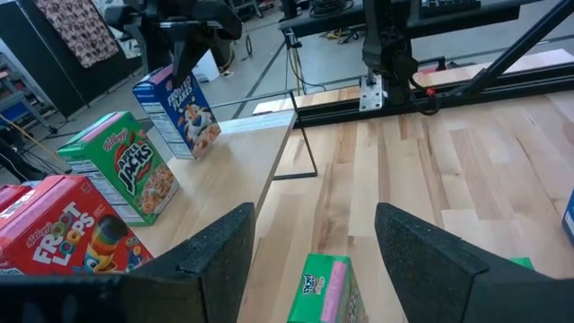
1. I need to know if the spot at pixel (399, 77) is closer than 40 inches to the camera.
Yep.
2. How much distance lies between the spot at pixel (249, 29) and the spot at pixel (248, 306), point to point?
226.7 inches.
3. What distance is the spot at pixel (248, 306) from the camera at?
15.3 inches.
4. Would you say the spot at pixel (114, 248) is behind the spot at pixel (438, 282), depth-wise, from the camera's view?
Yep.
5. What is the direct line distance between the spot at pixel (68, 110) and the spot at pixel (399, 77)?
216.6 inches.
